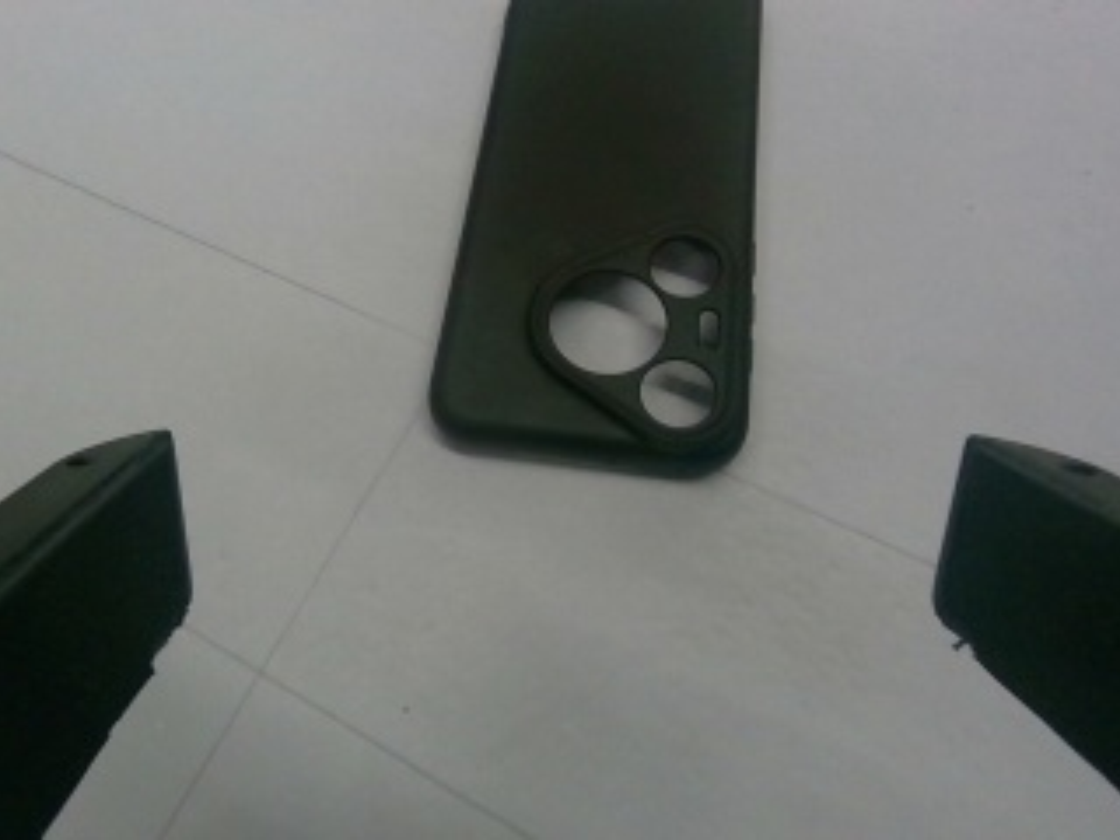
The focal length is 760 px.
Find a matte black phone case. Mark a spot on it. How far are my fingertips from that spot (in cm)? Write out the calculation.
Where the fingertips would meet: pixel (549, 463), depth ≈ 11.2 cm
Matte black phone case: pixel (621, 124), depth ≈ 21.8 cm
Ahead = object depth − fingertip depth = 21.8 − 11.2 = 10.6 cm
Right of the fingertips ≈ 2.9 cm
Down from the fingertips ≈ -9.1 cm
Straight-line distance = √(ahead² + right² + down²) = √(10.6² + 2.9² + (-9.1)²) = 14.3 cm
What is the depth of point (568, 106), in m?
0.22
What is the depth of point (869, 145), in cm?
21.7
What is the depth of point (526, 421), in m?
0.18
